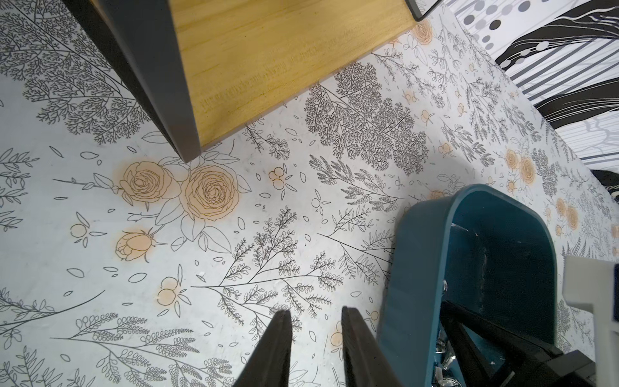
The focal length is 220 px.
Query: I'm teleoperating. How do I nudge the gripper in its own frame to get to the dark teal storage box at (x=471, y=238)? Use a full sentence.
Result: Using the gripper's own axes, the move from the fingertips to the dark teal storage box at (x=471, y=238) is 19.5 centimeters right, 7.6 centimeters down and 15.0 centimeters forward.
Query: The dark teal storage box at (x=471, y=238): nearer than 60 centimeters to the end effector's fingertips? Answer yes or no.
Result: yes
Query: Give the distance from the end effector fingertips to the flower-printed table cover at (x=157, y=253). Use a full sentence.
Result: Measured from the fingertips, the flower-printed table cover is 11.5 centimeters away.
